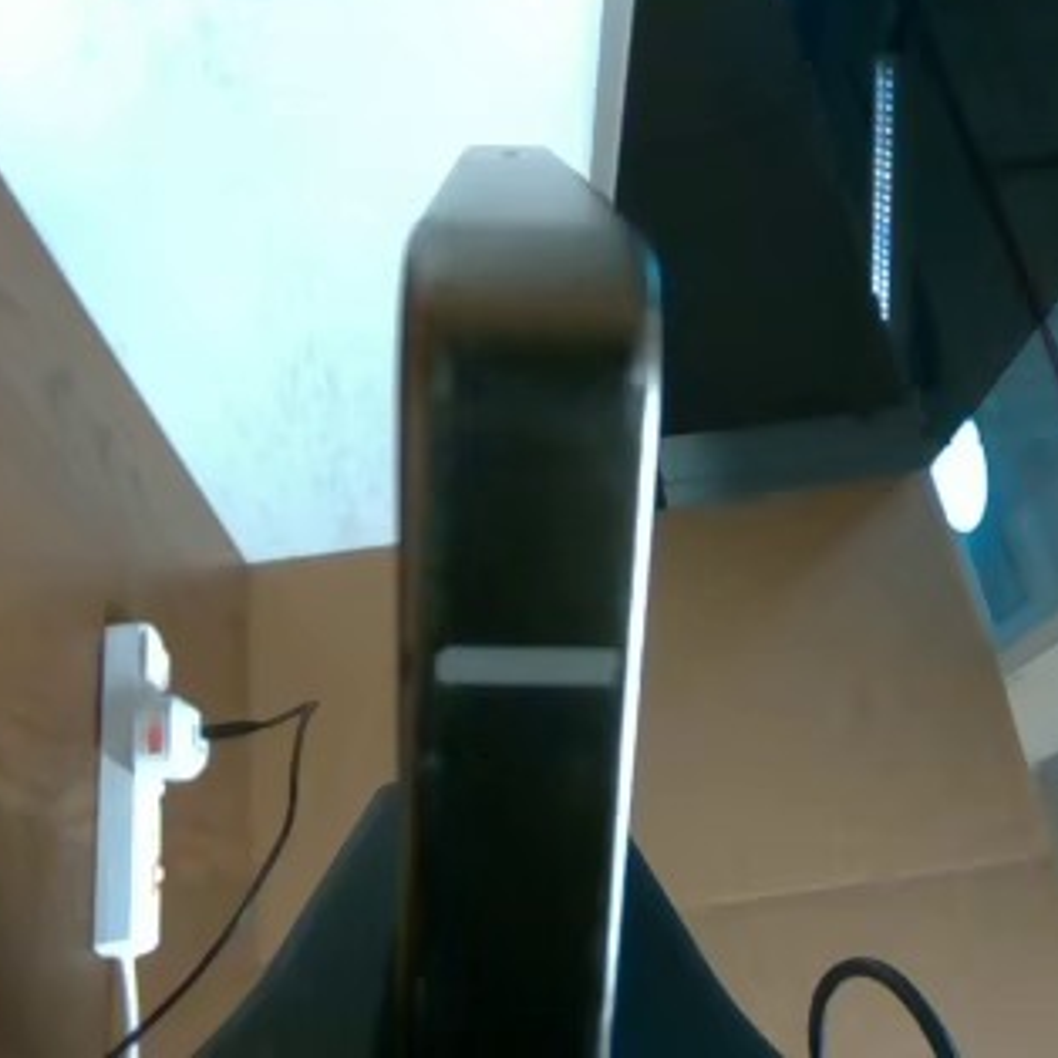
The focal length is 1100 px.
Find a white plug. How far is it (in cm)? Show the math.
Position in the image: (156, 753)
Edge pixels: (147, 952), (157, 632)
Span in pixels = √((157 − 147)² + (952 − 632)²) = 320 px
Real span ≈ 20.1 cm
Depth = focal length × real span / span in pixels = 1100 × 20.1 / 320 = 69.1 cm
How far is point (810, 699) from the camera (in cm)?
111.1
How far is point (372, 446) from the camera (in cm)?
101.0
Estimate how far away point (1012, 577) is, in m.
3.220
